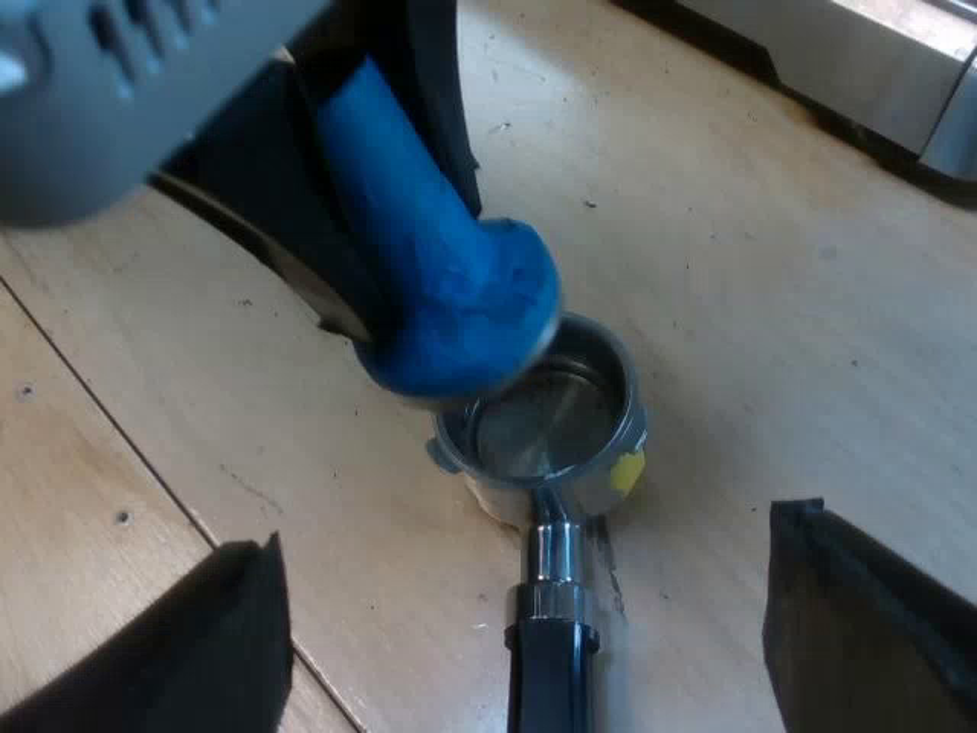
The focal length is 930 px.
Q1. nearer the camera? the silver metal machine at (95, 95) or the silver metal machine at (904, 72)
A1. silver metal machine at (95, 95)

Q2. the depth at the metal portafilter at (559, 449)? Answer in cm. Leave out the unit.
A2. 28.3

